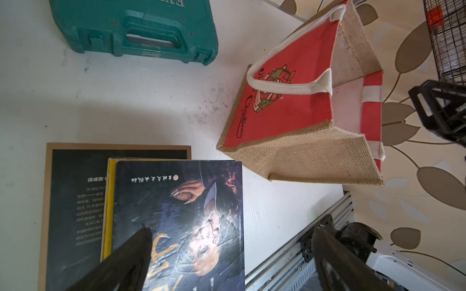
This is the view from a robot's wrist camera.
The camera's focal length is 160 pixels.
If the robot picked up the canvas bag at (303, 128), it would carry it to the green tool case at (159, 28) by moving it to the left in the frame.
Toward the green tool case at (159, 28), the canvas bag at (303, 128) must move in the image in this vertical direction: up.
